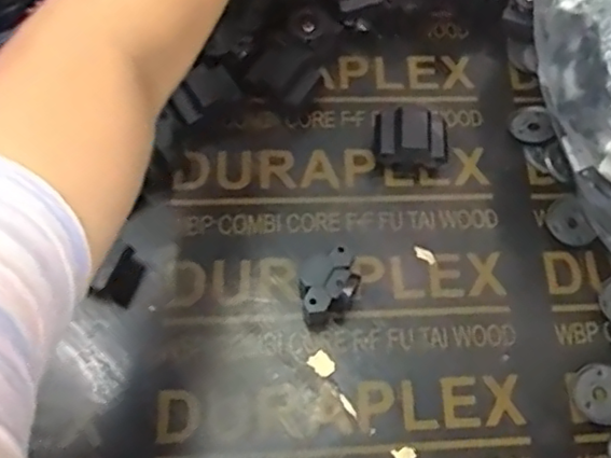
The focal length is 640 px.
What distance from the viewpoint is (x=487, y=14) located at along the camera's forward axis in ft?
1.907

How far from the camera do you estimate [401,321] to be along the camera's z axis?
1.573 feet

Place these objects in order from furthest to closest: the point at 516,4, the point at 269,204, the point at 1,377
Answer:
the point at 516,4 > the point at 269,204 > the point at 1,377

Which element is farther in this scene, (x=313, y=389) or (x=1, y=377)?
(x=313, y=389)

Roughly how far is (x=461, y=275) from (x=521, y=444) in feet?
0.434

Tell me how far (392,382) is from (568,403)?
0.430 ft

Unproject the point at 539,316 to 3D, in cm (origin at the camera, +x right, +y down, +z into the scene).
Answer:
(18.1, 6.8, 47.8)

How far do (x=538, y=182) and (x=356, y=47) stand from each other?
0.670 feet

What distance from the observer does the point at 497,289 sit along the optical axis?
0.487 metres

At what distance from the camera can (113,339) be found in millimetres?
477

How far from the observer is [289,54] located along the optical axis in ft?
1.801

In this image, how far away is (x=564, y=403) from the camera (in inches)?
17.81

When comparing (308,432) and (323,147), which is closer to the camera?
(308,432)

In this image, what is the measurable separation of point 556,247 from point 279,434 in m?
0.265

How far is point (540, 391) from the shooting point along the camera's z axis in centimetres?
45.6

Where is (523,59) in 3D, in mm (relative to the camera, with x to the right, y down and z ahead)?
(202, -157, 577)

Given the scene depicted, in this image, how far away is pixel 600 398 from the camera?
45.0cm

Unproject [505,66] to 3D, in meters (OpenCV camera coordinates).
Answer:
(0.187, -0.152, 0.582)

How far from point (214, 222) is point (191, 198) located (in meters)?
0.029

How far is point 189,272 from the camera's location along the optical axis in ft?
1.626

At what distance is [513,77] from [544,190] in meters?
0.119

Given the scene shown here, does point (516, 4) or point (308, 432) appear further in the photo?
point (516, 4)

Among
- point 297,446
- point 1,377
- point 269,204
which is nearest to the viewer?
point 1,377
